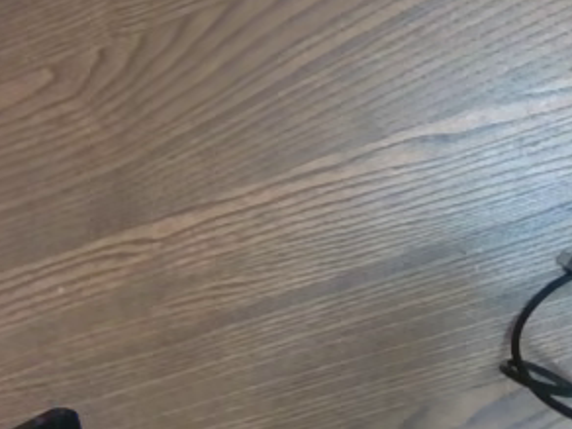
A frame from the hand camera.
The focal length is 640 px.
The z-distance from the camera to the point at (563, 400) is 14.0 inches.
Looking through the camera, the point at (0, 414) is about 18.0 inches away.
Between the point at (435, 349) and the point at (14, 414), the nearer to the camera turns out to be the point at (435, 349).
